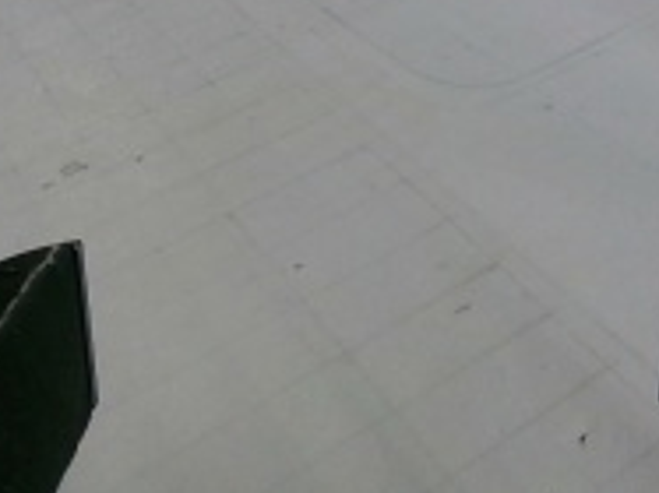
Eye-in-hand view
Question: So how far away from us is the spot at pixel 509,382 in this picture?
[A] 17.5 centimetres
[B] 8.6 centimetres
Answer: A

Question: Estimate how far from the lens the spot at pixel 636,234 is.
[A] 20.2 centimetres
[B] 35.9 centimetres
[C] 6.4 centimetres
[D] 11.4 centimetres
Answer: A

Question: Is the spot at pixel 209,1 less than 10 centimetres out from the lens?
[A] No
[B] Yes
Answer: A

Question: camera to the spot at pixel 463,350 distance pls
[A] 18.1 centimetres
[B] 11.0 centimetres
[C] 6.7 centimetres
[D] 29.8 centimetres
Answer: A

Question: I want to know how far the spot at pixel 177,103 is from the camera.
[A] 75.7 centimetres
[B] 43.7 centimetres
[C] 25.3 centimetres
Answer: C

